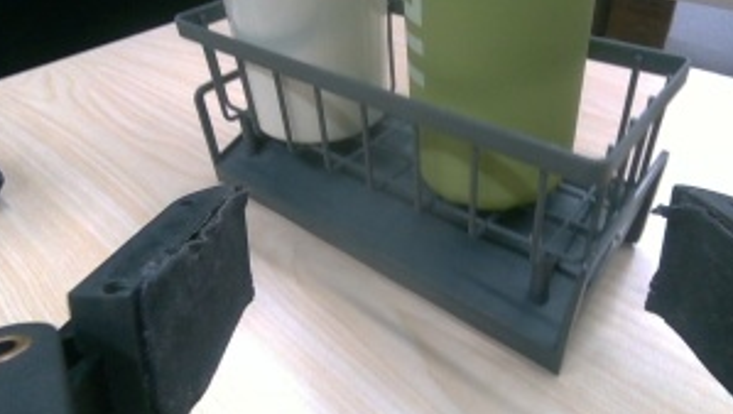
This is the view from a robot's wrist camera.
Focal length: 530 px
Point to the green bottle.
(498, 28)
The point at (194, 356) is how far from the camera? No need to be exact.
81 mm
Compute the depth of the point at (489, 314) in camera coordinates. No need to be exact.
227 mm
